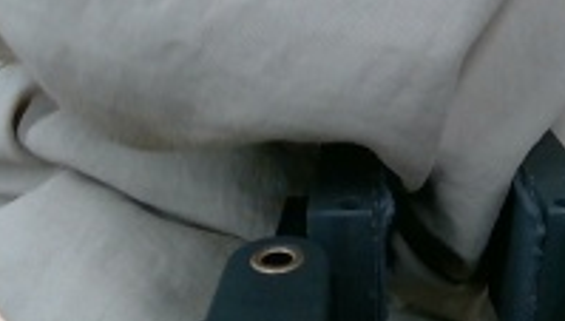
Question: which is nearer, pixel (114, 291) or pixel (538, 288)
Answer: pixel (538, 288)

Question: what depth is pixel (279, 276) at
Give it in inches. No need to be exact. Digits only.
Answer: 3

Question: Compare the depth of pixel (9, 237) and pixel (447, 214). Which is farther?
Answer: pixel (9, 237)

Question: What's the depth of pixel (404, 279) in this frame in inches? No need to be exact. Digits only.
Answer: 4

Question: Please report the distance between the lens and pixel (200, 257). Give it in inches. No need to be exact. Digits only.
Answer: 4

